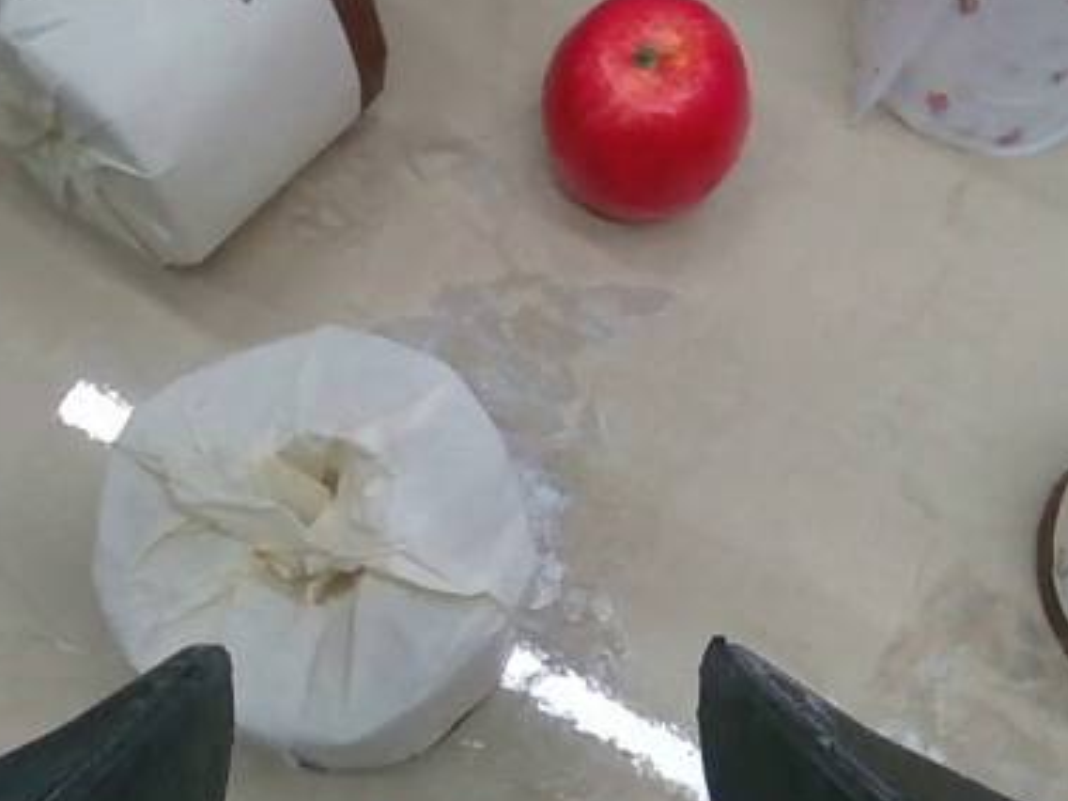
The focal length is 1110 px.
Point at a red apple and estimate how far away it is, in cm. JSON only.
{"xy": [649, 83], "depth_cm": 37.9}
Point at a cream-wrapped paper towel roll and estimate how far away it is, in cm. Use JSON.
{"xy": [311, 503], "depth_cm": 28.2}
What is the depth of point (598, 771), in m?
0.386
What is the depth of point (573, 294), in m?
0.433
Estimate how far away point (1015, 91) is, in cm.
41.8
